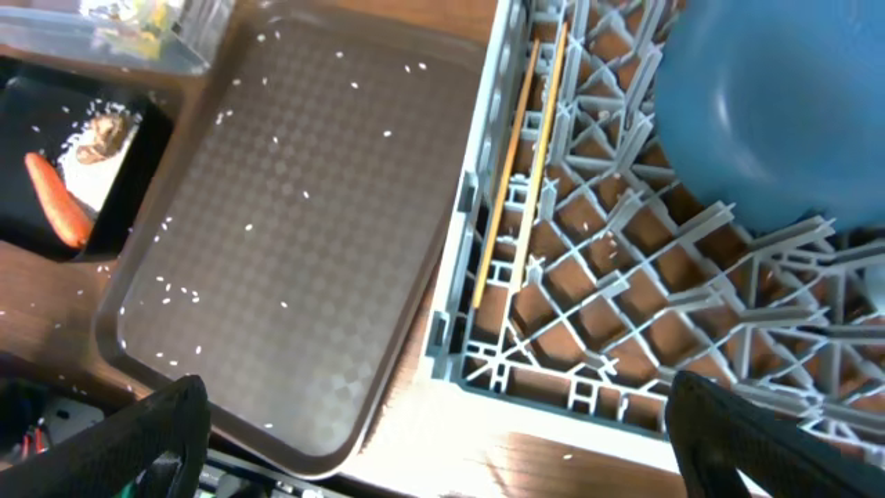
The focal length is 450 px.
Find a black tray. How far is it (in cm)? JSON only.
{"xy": [42, 89], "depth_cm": 52.1}
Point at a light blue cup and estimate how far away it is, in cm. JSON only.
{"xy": [769, 87], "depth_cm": 26.3}
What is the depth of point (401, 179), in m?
0.412
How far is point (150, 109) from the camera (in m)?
0.464
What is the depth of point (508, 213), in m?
0.379
